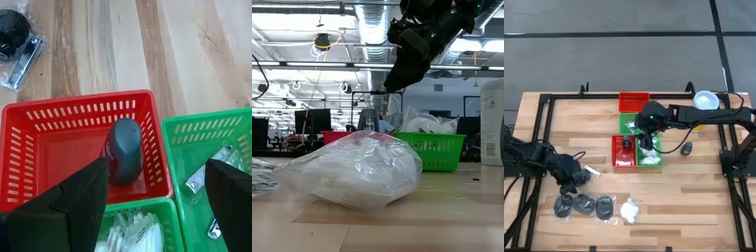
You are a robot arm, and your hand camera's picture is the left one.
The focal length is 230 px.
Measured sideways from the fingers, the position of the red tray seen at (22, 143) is 13.1 centimetres left.
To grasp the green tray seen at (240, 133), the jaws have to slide right.
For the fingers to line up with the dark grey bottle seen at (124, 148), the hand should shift 1.9 centimetres left.
